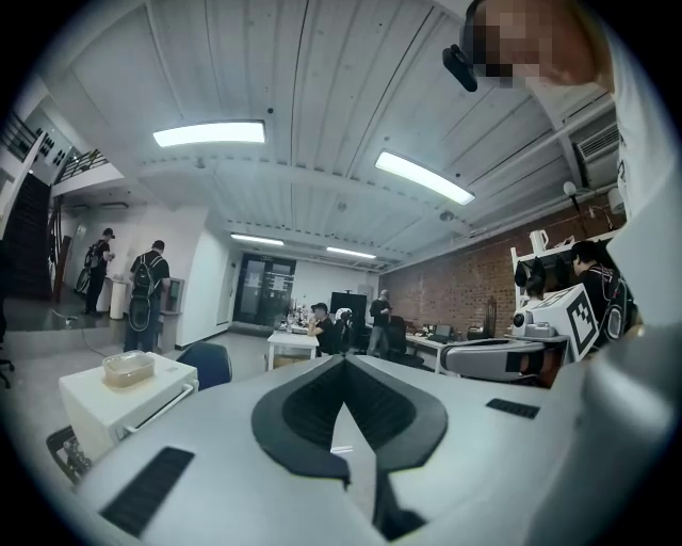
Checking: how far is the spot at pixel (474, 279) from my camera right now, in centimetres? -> Somewhere near 238.3 cm.
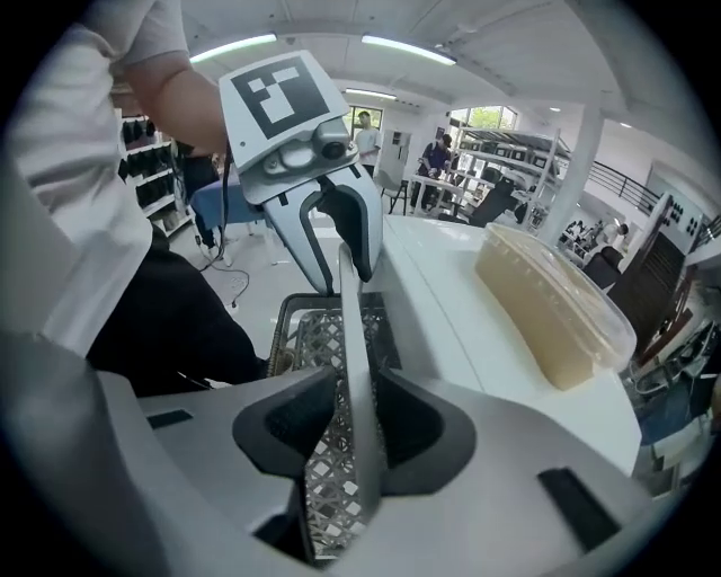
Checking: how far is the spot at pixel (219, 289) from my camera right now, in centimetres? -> Somewhere near 130.9 cm.
